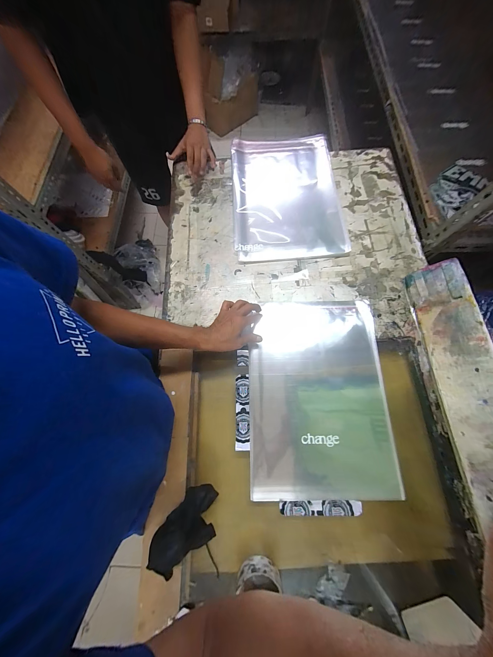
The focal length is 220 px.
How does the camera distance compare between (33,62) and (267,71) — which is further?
(267,71)

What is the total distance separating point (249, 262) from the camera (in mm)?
607

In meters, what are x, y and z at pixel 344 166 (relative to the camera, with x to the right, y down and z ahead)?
(0.310, -0.510, 0.695)

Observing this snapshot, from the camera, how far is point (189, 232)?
2.125ft

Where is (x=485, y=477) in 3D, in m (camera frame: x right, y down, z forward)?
(0.144, 0.090, 0.133)

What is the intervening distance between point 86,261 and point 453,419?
1.240m

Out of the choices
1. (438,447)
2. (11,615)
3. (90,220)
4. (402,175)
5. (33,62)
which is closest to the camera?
(11,615)

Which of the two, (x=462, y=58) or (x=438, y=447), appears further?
(x=462, y=58)

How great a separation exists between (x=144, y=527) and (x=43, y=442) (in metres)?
0.411

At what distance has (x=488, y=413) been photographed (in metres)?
0.137

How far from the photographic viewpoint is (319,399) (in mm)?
701

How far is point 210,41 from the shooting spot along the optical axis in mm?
1489

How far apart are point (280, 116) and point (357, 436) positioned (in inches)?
88.31

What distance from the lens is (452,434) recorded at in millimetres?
146

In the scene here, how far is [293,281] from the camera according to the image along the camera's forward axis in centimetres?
59.2

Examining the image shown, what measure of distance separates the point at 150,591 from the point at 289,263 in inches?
29.25

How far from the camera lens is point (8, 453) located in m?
0.132

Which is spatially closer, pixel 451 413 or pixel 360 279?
pixel 451 413

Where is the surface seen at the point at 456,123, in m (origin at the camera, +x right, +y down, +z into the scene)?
(0.635, -0.619, 0.667)

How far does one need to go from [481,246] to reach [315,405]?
2.047 ft

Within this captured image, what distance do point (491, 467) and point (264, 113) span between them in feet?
7.811

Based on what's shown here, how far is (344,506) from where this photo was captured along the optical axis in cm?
43.3

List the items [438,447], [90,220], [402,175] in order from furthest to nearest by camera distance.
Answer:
[90,220], [402,175], [438,447]
